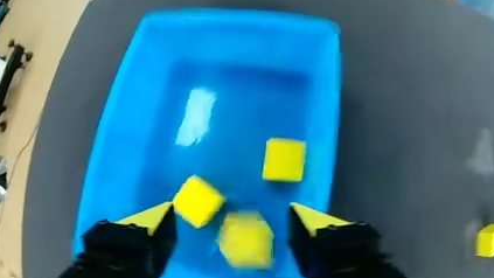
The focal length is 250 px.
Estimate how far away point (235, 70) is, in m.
0.25
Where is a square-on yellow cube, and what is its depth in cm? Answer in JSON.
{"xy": [285, 159], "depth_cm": 19.4}
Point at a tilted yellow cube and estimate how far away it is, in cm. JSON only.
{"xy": [196, 200], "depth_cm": 18.4}
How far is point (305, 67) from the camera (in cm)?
22.2
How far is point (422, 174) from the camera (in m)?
0.18
